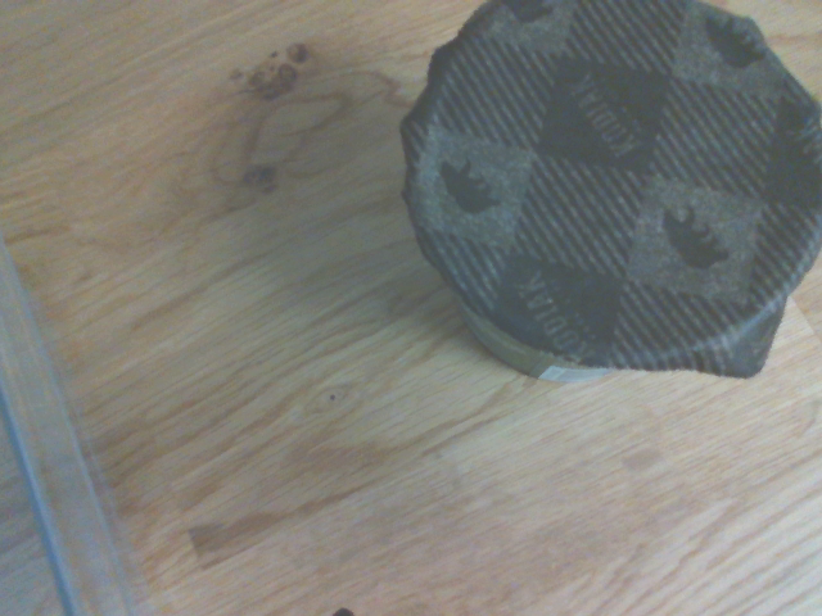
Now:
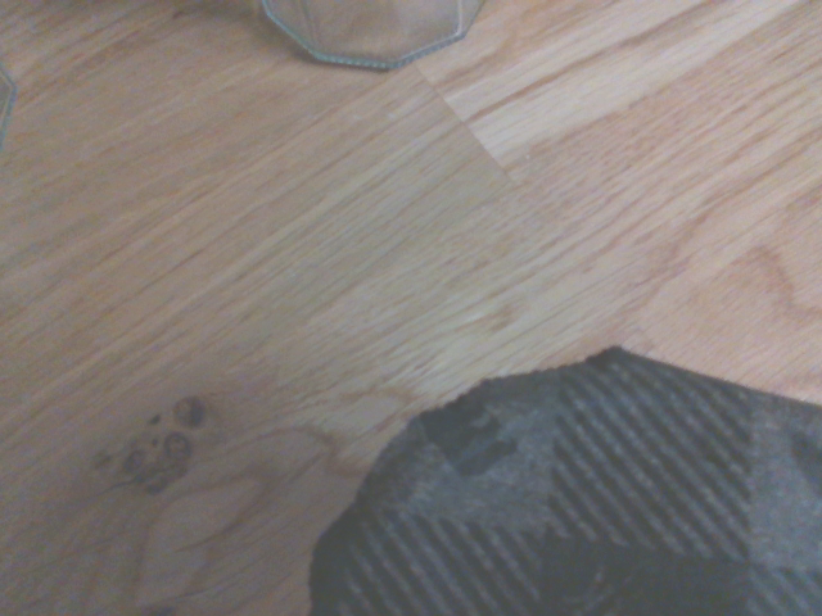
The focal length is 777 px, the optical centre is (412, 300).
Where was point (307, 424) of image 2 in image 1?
[377, 71]
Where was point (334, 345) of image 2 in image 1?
[402, 23]
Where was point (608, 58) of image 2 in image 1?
out of view
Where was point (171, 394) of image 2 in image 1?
[285, 40]
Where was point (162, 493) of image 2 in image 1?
[274, 100]
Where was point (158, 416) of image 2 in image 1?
[276, 53]
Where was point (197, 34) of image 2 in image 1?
out of view
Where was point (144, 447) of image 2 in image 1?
[264, 70]
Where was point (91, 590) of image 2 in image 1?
[222, 151]
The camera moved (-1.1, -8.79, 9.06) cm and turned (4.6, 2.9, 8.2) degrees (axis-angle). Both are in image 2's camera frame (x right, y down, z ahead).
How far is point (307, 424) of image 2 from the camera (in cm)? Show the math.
Match in image 1: (377, 71)
Lens distortion: small
With the camera's turn undone = (377, 71) rotated by (-4.6, -2.9, -8.2) degrees = (311, 146)
Parallax in y = 146 - 424 = -278 px
Pixels from centre = 146 - 300 = -154 px
Depth = (focal length * move down - pixels from centre * move ahead) / parallax = (777 * (-8.79) - (-154) * 9.06) / (-278) = (-6829.83 - (-1395.24)) / (-278) = -5434.59 / (-278) = 19.5 cm
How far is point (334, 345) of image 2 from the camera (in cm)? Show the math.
Match in image 1: (402, 23)
Lens distortion: small
With the camera's turn undone = (402, 23) rotated by (-4.6, -2.9, -8.2) degrees = (329, 97)
Parallax in y = 97 - 345 = -248 px
Pixels from centre = 97 - 300 = -203 px
Depth = (focal length * move down - pixels from centre * move ahead) / parallax = (777 * (-8.79) - (-203) * 9.06) / (-248) = (-6829.83 - (-1839.18)) / (-248) = -4990.65 / (-248) = 20.1 cm
